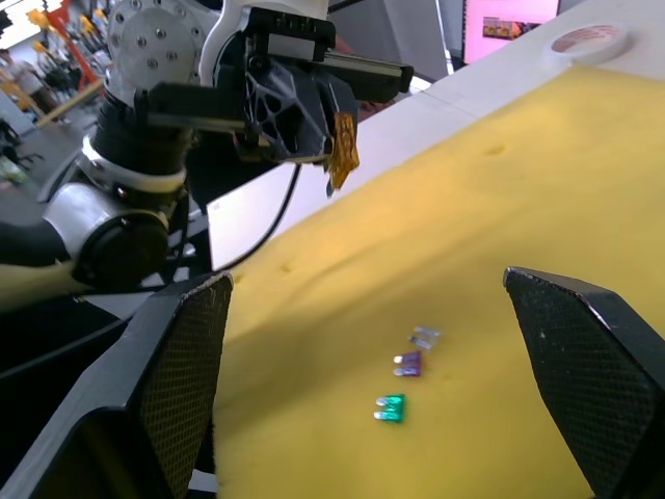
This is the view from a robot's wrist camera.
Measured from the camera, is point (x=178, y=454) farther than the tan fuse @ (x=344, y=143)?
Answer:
no
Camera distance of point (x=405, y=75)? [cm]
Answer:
19.8 centimeters
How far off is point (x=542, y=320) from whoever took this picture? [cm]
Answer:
8.8 centimeters
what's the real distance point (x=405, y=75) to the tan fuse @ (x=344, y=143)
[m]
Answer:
0.100 meters
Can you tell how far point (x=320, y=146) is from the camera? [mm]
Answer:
120 millimeters
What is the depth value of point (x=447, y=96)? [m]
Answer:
0.629 meters
